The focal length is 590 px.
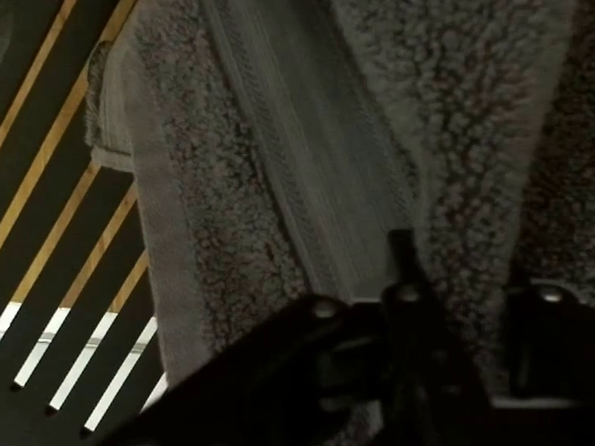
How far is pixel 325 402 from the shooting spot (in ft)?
0.404

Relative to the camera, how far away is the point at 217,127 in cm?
17.2

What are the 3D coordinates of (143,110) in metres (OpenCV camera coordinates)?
(-0.048, -0.035, 0.187)

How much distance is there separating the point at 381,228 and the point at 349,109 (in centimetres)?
3.5

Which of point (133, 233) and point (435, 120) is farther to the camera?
point (133, 233)

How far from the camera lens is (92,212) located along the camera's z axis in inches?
13.82

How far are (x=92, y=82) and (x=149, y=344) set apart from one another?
0.627ft

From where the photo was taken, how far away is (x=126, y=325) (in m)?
0.376

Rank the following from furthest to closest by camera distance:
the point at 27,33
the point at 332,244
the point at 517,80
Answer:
the point at 27,33, the point at 332,244, the point at 517,80

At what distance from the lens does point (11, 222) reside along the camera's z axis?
39.5 cm

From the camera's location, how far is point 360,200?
0.159m

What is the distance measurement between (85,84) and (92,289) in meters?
0.122

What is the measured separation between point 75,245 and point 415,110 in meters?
0.274

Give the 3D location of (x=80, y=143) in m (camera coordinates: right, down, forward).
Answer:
(-0.119, -0.044, 0.335)

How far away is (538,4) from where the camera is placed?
4.84 inches

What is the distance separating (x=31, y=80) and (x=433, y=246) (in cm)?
27.9

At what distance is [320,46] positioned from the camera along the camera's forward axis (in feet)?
0.557

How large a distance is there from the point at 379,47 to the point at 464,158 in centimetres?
3.5

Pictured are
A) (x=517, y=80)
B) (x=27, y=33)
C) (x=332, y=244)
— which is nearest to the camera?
(x=517, y=80)

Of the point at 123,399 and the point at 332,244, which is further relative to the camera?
the point at 123,399

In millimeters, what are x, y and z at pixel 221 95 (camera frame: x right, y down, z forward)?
(-22, -37, 172)

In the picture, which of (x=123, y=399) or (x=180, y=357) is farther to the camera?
(x=123, y=399)

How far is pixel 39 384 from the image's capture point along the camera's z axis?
0.385 metres
